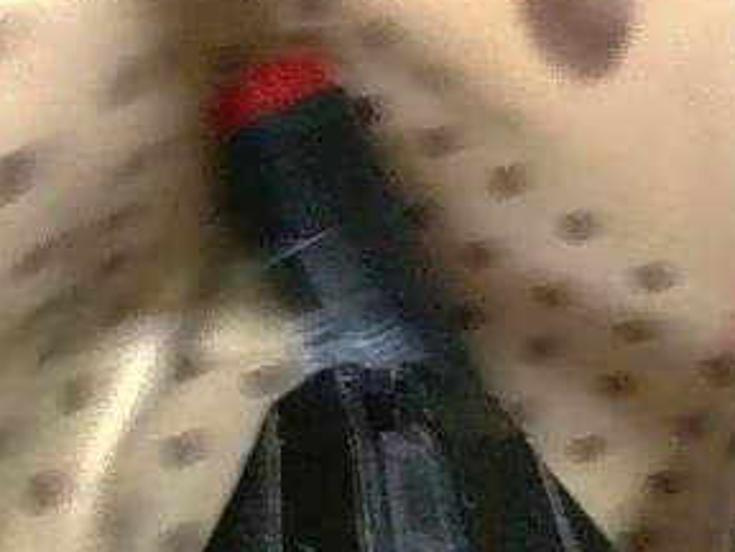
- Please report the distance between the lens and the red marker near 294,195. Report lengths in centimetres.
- 10.4 centimetres
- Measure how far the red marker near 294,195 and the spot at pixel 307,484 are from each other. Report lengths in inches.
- 1.5 inches
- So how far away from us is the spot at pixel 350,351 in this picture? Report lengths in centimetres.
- 10.6 centimetres
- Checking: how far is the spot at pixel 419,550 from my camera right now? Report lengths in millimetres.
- 70 millimetres
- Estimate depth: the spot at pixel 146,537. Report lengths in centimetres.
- 10.4 centimetres
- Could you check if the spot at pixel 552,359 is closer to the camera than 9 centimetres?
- no
